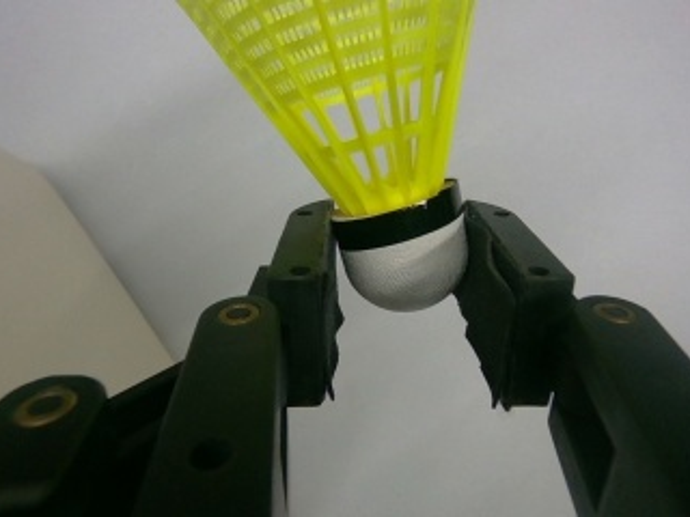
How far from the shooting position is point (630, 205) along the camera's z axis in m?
0.231

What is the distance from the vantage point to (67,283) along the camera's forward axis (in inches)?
6.47

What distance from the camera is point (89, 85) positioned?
231mm

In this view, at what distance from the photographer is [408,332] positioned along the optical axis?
8.85 inches

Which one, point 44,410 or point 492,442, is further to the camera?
point 492,442

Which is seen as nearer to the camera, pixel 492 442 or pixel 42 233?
pixel 42 233

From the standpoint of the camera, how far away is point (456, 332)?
8.86 inches

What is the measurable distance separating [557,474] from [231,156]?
0.221m

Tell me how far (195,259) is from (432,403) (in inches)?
5.22

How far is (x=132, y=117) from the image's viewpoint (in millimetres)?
231

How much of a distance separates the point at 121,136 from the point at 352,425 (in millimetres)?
177

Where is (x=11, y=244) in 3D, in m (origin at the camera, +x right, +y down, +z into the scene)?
(-0.102, -0.004, 0.147)

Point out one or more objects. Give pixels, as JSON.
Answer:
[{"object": "yellow shuttlecock", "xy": [374, 106]}]

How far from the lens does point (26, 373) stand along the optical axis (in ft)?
0.377

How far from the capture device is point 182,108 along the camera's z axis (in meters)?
0.231

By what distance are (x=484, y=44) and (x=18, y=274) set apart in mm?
224

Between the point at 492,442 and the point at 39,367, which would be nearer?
the point at 39,367

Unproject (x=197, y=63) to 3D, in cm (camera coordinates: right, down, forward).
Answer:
(-7.2, -9.6, 23.3)
